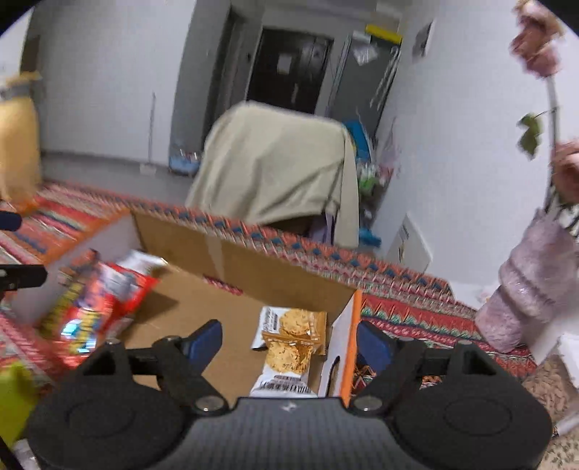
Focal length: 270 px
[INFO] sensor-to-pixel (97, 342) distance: 19.8 centimeters.
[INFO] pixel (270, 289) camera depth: 32.2 centimeters.
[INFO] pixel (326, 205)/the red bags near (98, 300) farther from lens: Pixel (326, 205).
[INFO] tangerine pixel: No tangerine in view.
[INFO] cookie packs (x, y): (290, 344)
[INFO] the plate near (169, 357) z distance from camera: Plate not visible.
